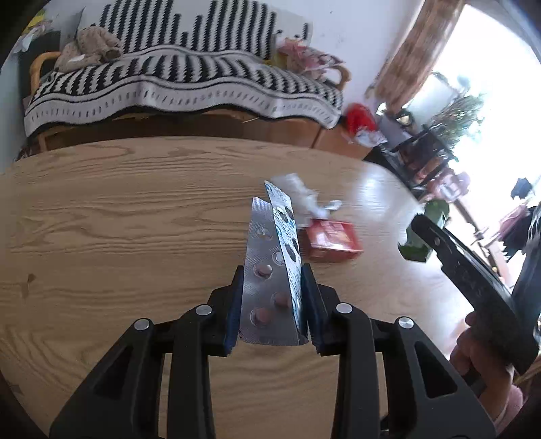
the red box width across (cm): 6.2
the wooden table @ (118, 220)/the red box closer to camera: wooden table
